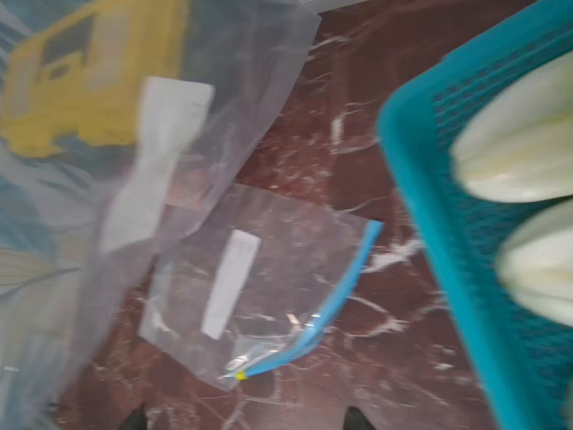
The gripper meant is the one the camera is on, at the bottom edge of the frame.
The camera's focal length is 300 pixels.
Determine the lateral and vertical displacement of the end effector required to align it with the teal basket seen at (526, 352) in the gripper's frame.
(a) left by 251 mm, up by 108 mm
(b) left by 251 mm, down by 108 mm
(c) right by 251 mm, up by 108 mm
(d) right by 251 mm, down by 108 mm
d

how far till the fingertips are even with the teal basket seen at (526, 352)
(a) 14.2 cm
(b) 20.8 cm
a

